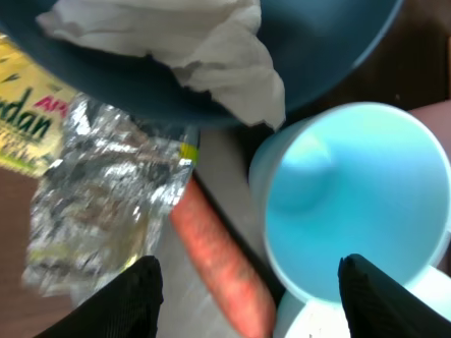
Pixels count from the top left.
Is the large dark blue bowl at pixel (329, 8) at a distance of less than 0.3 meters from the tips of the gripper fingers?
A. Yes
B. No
A
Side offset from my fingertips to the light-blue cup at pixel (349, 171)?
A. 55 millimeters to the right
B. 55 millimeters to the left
A
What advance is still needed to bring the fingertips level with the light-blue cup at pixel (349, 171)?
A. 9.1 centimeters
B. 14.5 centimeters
A
